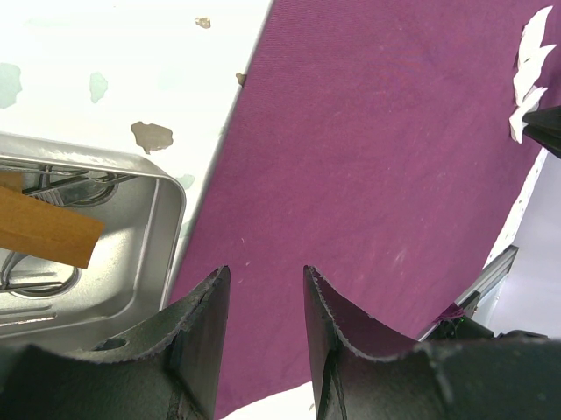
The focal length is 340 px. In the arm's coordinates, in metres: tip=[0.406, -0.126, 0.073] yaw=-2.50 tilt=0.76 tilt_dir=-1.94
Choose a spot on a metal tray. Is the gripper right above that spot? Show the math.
Metal tray: pixel (166, 188)
Where the gripper would land: (204, 219)
Offset right in the picture: about -0.022 m
Offset up in the picture: about 0.026 m
Picture right, in the arm's axes = (cos(yaw), sin(yaw)) = (cos(-2.50), sin(-2.50)) = (-0.801, -0.598)
Picture up, in the arm's axes = (-sin(yaw), cos(yaw)) = (0.598, -0.801)
Move = offset right * picture right + offset up * picture up = -0.022 * (-0.801, -0.598) + 0.026 * (0.598, -0.801) = (0.033, -0.008) m
New position = tip + move = (0.406, -0.126) + (0.033, -0.008) = (0.439, -0.134) m
Distance to move = sqrt(0.033^2 + (-0.008)^2) = 0.034 m
Lined up (within 0.02 m)? 0.034 >= 0.02, so no
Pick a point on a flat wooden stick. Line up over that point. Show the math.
Flat wooden stick: pixel (44, 229)
Where the gripper would land: (204, 219)
Offset right in the picture: about -0.072 m
Offset up in the picture: about 0.022 m (as if seen from straight overhead; perspective puts the point's pixel below the landing spot)
Picture right, in the arm's axes = (cos(yaw), sin(yaw)) = (cos(-2.50), sin(-2.50)) = (-0.801, -0.598)
Picture up, in the arm's axes = (-sin(yaw), cos(yaw)) = (0.598, -0.801)
Move = offset right * picture right + offset up * picture up = -0.072 * (-0.801, -0.598) + 0.022 * (0.598, -0.801) = (0.071, 0.025) m
New position = tip + move = (0.406, -0.126) + (0.071, 0.025) = (0.477, -0.101) m
Distance to move = sqrt(0.071^2 + 0.025^2) = 0.075 m
Already lined up (within 0.02 m)? 0.075 >= 0.02, so no
